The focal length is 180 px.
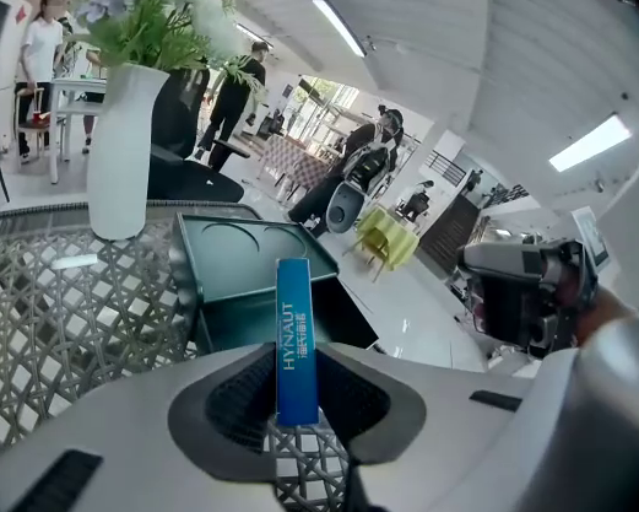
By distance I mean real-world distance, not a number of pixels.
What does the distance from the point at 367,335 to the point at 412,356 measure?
1.767 m

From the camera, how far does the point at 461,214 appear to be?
4.948m

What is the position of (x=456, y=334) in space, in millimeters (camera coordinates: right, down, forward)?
(2199, 1240, 2514)

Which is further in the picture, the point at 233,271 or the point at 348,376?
the point at 233,271

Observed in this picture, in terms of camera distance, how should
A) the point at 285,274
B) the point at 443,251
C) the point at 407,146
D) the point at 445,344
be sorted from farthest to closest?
1. the point at 443,251
2. the point at 407,146
3. the point at 445,344
4. the point at 285,274

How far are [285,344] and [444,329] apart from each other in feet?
10.293

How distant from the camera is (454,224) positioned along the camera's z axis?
501.3 cm

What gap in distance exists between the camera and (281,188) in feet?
9.241

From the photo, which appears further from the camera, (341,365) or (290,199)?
(290,199)

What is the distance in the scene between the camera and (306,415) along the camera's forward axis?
2.95 inches

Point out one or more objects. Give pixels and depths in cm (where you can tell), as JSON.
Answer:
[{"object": "green box", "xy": [248, 268], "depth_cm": 22.3}, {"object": "vase", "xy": [124, 151]}, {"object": "bandage box", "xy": [294, 335], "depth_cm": 9.5}]

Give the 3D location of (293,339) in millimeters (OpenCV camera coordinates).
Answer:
(-13, 45, 94)

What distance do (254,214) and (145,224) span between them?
0.268 metres

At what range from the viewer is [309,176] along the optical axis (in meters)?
2.424

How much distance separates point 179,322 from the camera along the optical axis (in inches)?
7.51

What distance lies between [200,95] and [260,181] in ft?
6.917

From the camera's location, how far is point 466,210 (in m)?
4.904

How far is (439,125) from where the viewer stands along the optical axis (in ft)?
9.052
